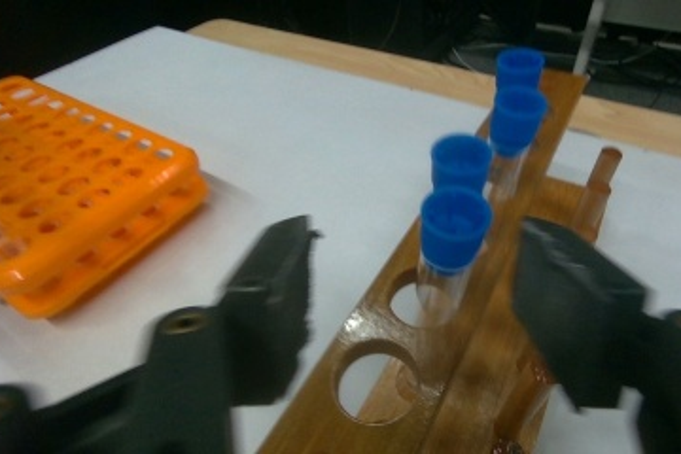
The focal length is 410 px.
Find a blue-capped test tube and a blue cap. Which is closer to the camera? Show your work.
Blue-capped test tube: at (521, 104), depth ≈ 13.1 cm
Blue cap: at (454, 210), depth ≈ 9.9 cm
Comparison: 9.9 < 13.1
Closer: blue cap
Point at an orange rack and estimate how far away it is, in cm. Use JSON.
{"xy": [87, 184], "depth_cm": 24.3}
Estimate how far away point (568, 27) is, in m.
1.859
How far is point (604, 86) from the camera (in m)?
1.564
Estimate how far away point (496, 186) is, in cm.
15.1
